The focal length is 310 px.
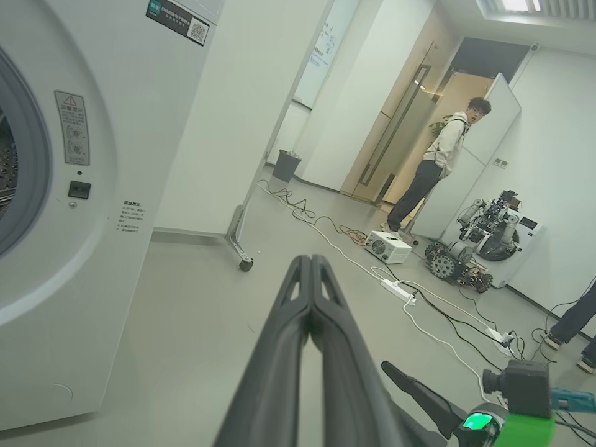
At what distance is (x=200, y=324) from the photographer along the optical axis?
0.916m

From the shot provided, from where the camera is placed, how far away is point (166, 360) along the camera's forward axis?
758 mm

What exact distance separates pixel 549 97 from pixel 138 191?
162.09 inches

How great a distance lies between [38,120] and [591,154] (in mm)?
4025

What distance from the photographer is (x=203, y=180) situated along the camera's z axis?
108.5 centimetres

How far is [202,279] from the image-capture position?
3.675ft

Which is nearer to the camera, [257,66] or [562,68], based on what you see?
[257,66]

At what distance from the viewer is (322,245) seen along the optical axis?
1921 millimetres

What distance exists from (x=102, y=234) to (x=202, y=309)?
2.190 ft

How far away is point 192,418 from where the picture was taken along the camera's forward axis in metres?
0.653

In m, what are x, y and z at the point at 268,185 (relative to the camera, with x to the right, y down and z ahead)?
(-0.267, -0.330, 2.690)

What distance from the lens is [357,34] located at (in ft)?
9.895

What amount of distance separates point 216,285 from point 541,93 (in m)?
3.865

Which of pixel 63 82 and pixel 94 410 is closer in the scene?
pixel 63 82

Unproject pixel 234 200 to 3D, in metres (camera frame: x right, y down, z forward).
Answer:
(-0.256, -0.090, 1.221)

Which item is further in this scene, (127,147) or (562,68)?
(562,68)

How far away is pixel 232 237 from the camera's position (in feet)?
4.246

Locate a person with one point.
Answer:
[444, 162]
